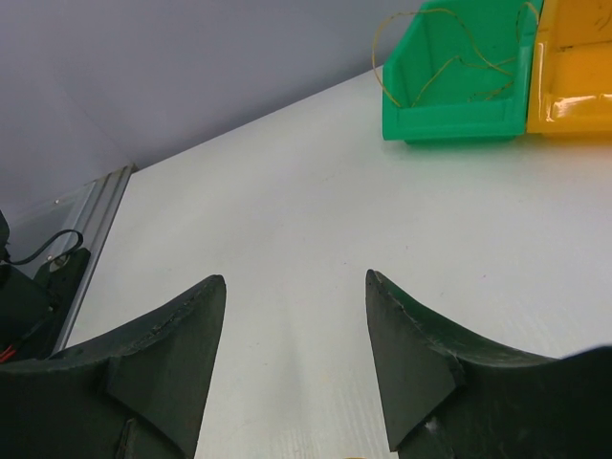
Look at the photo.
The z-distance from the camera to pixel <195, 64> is 51 centimeters.
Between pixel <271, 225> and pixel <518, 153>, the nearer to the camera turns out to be pixel <518, 153>.
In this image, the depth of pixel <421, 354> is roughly 8 centimeters.
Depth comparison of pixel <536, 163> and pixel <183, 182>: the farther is pixel <183, 182>.
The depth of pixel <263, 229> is 37 centimeters.
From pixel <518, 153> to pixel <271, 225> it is 23 centimeters.
